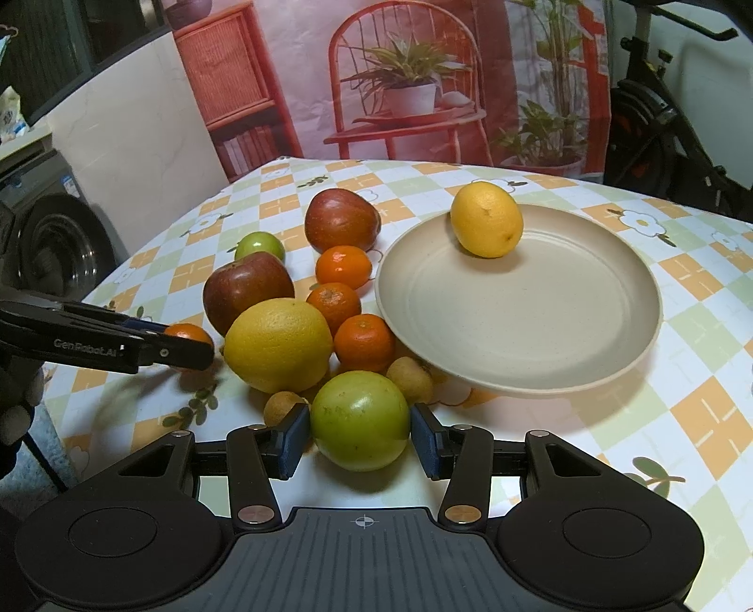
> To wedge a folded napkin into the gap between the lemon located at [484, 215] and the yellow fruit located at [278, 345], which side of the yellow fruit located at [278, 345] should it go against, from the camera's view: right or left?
right
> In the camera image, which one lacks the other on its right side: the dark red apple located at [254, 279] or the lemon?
the lemon
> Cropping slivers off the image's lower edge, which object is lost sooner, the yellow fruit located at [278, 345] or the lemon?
the yellow fruit
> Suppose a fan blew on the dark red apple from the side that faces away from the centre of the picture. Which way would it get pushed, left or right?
right
